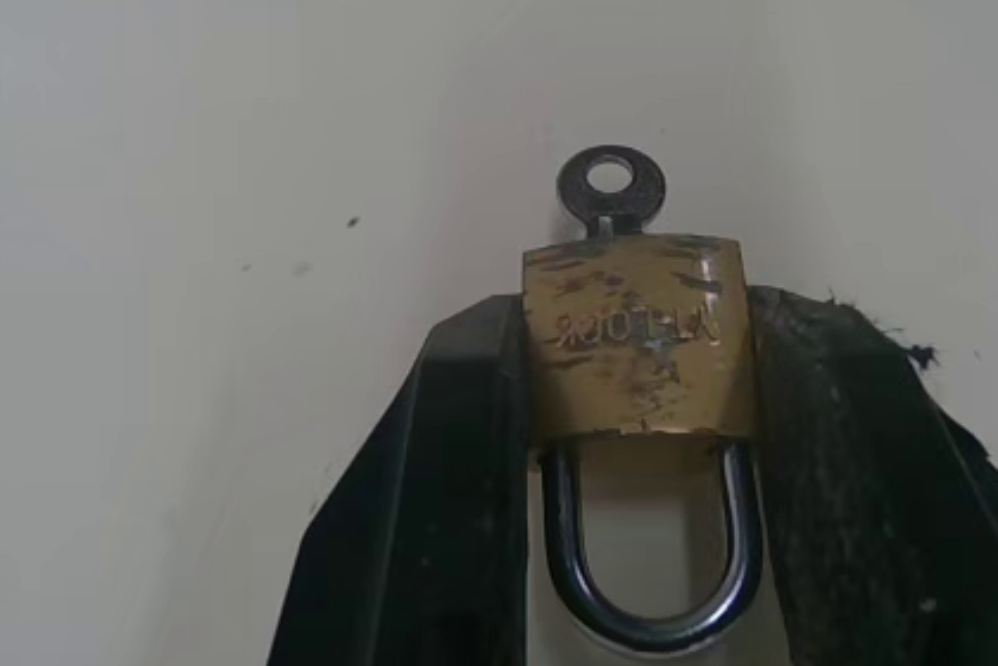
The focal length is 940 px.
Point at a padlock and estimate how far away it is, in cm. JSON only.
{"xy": [638, 317], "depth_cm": 9.2}
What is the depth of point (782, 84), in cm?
13.4
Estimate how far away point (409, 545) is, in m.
0.063
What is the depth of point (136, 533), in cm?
11.0
